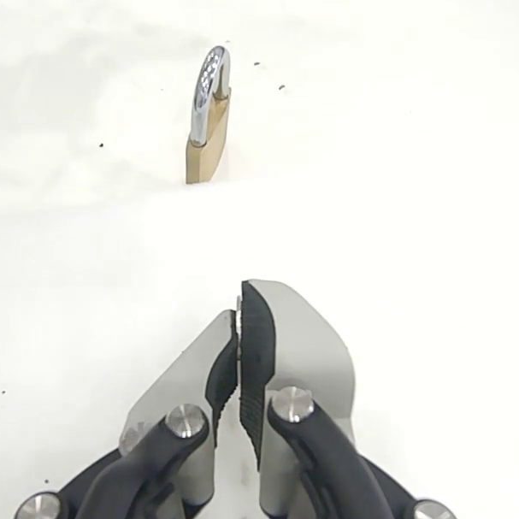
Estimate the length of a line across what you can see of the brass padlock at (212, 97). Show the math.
True size: about 6.0 cm
Edge pixels: (200, 182), (220, 45)
Size in the image = sqrt((220 - 200)^2 + (182 - 45)^2) = 138 px
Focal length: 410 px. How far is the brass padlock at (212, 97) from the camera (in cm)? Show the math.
Depth = focal length * true size / size in the image = 410 * 6.0 / 138 = 17.8 cm
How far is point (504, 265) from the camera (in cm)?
21.0
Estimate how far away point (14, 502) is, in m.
0.150
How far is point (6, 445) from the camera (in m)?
0.158
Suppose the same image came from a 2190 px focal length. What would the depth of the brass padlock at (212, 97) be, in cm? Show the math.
Depth = focal length * true size / size in the image = 2190 * 6.0 / 138 = 95.2 cm
